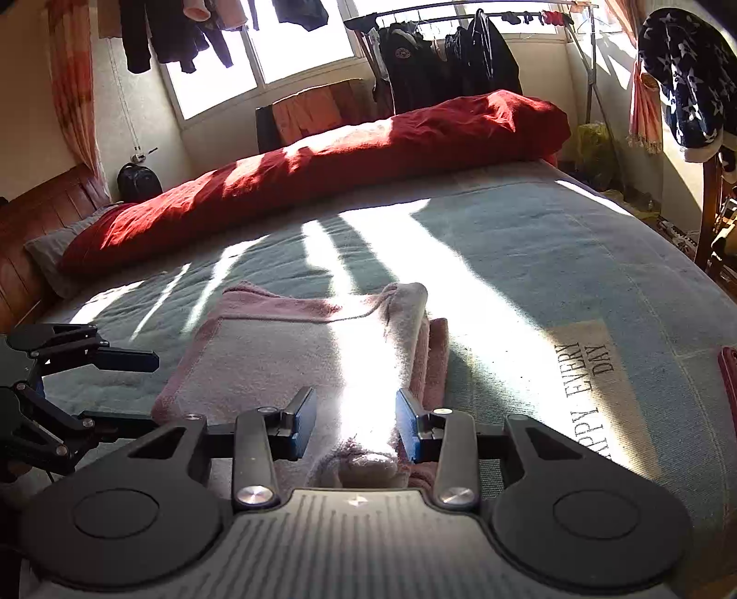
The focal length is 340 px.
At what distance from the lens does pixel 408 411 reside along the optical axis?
0.108 metres

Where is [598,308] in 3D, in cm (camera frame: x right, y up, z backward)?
(22.6, 0.8, -26.4)

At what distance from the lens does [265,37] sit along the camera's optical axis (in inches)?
73.31

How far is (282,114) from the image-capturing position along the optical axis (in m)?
1.676

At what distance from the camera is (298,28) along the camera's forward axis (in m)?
1.825

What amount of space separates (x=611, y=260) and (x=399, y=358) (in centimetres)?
30.0

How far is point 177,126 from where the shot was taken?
225.6 cm

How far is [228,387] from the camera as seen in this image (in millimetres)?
240

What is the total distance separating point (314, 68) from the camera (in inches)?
78.48

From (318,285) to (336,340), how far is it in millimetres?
174

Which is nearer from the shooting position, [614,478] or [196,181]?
[614,478]

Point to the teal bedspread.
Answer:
[544, 240]

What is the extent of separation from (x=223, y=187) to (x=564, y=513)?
3.231 feet

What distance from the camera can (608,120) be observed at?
1.430 m

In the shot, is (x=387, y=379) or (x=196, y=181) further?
(x=196, y=181)

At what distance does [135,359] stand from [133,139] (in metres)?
2.440

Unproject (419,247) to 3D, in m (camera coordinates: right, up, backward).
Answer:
(0.085, 0.094, -0.452)

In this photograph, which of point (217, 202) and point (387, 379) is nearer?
point (387, 379)
